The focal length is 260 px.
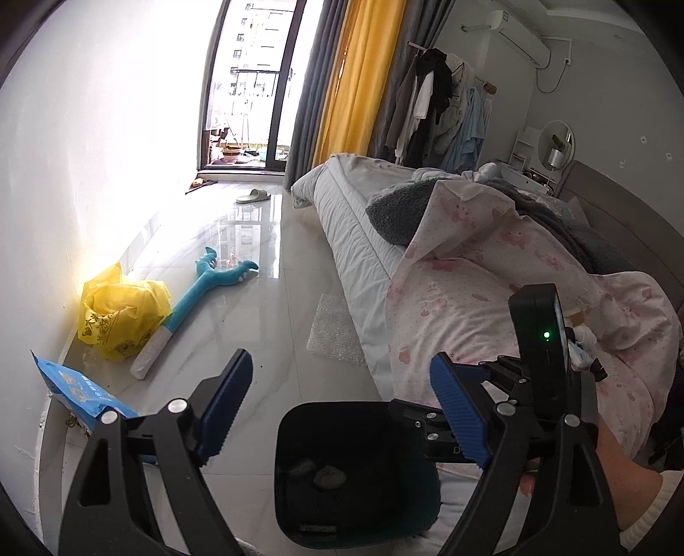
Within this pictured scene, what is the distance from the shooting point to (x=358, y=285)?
617 millimetres

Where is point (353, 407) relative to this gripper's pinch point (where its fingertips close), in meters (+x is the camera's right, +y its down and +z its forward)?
(0.020, 0.152, 0.236)

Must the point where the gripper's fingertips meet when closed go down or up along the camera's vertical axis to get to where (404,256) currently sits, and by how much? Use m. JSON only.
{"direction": "up", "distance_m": 0.079}

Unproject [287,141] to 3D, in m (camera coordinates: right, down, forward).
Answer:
(-0.436, -1.178, 1.933)

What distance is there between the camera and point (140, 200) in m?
0.91

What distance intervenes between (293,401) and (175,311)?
461 millimetres

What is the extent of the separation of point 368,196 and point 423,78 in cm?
142.0

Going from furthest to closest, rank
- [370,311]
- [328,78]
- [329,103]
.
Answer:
[329,103], [328,78], [370,311]

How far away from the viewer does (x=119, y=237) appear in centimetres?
75.5

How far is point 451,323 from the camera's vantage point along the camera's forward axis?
0.35m

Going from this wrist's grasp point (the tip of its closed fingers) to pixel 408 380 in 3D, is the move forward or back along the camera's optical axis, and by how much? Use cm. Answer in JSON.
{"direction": "forward", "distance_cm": 26.6}

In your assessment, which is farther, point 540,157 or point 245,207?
point 540,157

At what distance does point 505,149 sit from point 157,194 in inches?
118.47

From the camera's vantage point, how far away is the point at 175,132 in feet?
3.83

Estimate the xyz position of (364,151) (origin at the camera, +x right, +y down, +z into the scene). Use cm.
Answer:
(18.4, -101.1, 183.5)

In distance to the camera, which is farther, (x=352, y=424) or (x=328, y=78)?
(x=328, y=78)

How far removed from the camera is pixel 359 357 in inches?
30.98

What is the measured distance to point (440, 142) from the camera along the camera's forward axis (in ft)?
6.18

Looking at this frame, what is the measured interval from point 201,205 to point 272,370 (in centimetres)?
123.6

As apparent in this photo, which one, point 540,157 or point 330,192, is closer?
point 330,192

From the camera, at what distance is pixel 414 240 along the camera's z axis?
413 mm

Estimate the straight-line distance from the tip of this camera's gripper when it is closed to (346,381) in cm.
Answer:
62.9

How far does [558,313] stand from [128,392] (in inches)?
33.32

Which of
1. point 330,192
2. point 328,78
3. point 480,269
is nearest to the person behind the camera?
point 480,269

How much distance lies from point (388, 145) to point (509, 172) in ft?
4.25

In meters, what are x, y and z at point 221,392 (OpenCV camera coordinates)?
(-0.045, 0.041, 0.086)

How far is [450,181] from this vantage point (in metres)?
0.40
